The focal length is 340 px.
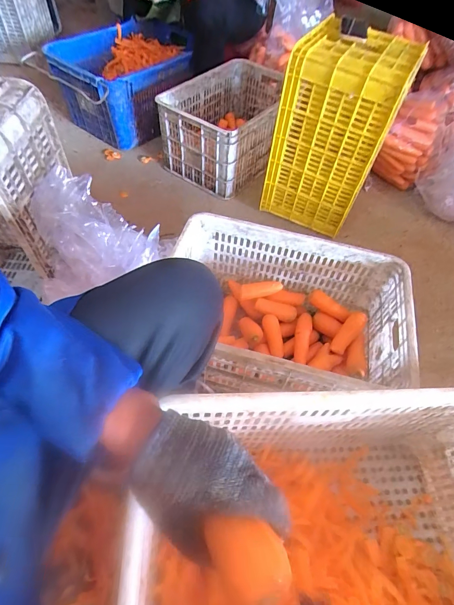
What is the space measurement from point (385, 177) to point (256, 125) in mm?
571

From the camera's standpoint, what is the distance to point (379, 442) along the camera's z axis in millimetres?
783

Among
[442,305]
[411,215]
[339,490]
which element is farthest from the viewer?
[411,215]

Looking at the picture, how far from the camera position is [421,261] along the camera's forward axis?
4.050ft

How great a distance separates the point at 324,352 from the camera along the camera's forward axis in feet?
2.86

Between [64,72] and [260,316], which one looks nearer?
[260,316]

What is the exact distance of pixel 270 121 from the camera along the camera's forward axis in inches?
47.71

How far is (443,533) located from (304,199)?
94.4cm

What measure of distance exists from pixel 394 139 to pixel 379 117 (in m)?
0.38

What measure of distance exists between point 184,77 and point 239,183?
0.48 metres

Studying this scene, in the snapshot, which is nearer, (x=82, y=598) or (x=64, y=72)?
(x=82, y=598)

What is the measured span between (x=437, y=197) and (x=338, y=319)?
0.75m

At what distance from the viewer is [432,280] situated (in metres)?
1.21

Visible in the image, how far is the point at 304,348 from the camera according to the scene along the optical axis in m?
0.90

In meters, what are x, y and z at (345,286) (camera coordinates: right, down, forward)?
(0.311, -0.042, 0.884)

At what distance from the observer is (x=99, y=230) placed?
73.9 cm

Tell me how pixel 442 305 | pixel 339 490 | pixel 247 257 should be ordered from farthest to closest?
pixel 442 305
pixel 247 257
pixel 339 490

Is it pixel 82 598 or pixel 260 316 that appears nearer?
pixel 82 598

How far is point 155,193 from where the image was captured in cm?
137.9

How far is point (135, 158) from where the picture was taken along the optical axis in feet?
4.67

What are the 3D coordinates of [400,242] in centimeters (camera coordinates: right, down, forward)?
(64.5, -22.4, 125.6)

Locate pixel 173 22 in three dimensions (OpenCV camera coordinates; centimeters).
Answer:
(-23.7, -123.3, 148.1)

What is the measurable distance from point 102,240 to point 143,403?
0.51 metres
